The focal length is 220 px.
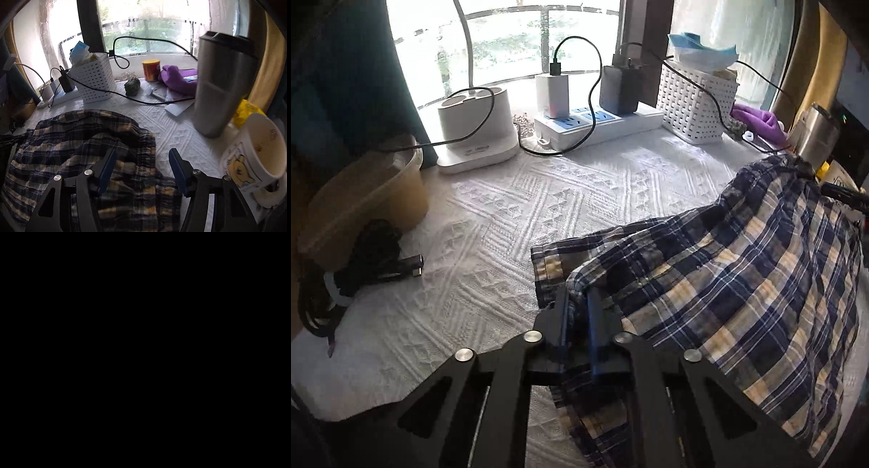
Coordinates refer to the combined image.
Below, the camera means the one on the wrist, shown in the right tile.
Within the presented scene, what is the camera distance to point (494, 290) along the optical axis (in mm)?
134

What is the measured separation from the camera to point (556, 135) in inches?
8.72

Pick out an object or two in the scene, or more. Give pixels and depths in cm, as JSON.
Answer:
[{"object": "white textured table", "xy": [515, 216], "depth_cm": 17.5}, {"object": "plaid pants", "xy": [743, 288], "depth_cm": 10.9}]

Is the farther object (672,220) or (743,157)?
(743,157)

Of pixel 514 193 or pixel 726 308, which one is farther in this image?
pixel 514 193

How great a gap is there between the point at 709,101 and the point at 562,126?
0.20 m

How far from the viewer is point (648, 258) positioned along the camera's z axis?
5.39 inches

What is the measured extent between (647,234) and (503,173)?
0.15 m

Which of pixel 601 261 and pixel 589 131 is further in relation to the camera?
pixel 589 131

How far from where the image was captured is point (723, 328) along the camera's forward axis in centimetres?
10.0

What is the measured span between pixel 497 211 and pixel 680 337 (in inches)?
6.41

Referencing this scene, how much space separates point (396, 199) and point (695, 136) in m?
0.36

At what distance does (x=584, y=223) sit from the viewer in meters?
0.17

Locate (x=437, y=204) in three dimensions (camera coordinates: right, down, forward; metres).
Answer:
(-0.134, -0.034, 0.181)

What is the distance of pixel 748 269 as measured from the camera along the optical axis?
11.6 cm

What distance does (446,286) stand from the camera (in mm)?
132

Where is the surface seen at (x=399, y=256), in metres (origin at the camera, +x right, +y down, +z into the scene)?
(-0.148, 0.014, 0.139)

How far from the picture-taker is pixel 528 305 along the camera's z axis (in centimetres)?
13.0
